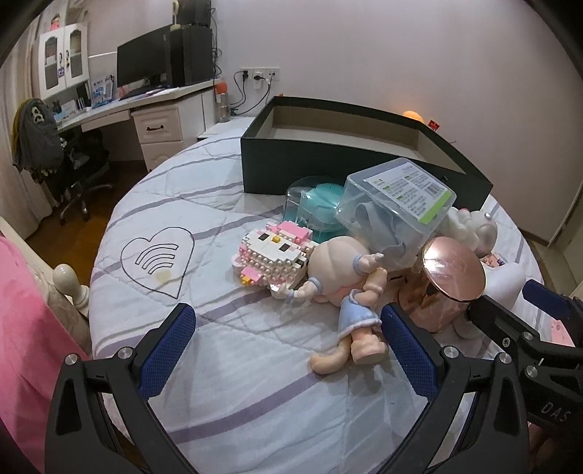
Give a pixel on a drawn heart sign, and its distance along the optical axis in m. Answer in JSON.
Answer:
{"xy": [157, 260], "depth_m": 0.146}

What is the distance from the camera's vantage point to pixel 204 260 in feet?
0.491

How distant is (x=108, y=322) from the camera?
10.7cm

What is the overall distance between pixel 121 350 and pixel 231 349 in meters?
0.060

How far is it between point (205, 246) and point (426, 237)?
147mm

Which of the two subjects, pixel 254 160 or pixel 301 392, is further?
pixel 254 160

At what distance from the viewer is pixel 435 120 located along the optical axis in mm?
1085

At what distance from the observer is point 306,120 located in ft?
1.177

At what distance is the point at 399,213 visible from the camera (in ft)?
0.363

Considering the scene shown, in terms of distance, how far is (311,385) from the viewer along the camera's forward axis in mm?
96

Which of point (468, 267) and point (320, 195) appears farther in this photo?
point (320, 195)

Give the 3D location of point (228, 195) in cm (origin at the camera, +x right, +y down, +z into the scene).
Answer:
(-5.5, -4.2, 20.7)

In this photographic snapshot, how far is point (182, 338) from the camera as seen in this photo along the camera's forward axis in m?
0.092

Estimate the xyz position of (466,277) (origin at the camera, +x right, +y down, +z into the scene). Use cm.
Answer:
(9.8, 2.0, 9.2)

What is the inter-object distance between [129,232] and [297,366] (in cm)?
17.2

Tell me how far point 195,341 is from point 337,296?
8.4 centimetres

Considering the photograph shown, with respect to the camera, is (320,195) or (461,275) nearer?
(461,275)

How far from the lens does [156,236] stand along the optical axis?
6.34 inches
